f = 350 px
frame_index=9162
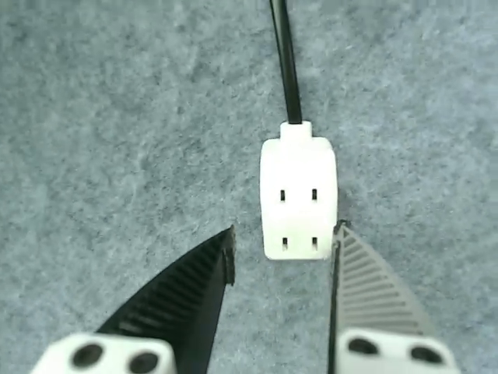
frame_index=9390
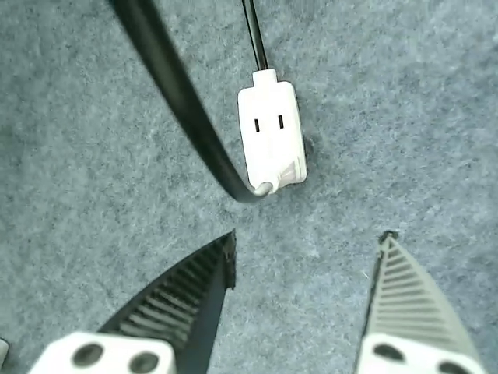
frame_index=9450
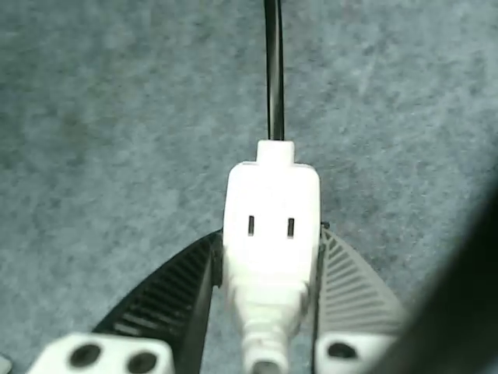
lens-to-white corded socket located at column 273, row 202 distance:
11.2 cm
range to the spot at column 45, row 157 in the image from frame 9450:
15.2 cm
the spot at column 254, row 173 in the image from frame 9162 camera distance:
15.1 cm
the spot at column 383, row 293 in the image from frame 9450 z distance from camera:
9.1 cm
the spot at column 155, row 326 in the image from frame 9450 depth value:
8.4 cm
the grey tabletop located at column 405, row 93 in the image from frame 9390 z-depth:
17.7 cm
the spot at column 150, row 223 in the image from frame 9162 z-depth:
16.5 cm
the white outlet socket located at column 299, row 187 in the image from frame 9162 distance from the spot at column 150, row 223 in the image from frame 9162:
7.6 cm
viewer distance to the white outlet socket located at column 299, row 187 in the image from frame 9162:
12.8 cm
